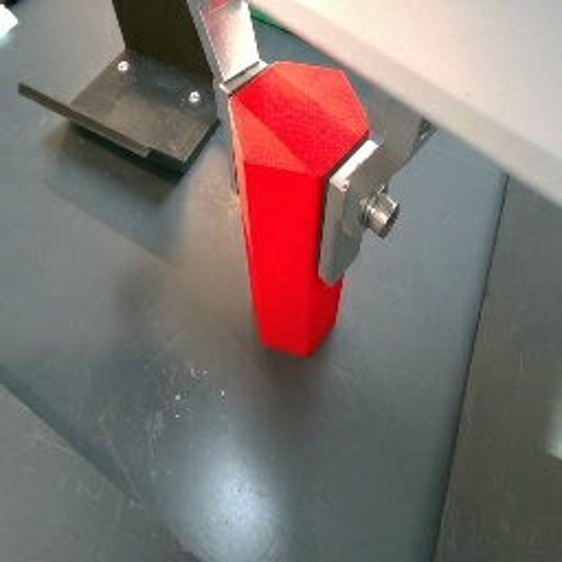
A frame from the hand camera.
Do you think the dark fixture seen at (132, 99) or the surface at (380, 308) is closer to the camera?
the surface at (380, 308)
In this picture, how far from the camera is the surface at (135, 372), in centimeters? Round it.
19 centimeters
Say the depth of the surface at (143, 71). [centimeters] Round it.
29 centimeters
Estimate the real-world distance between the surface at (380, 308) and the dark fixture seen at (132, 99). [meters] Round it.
0.23 meters
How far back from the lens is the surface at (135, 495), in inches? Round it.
6 inches
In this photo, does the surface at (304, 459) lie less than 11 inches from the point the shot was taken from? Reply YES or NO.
YES
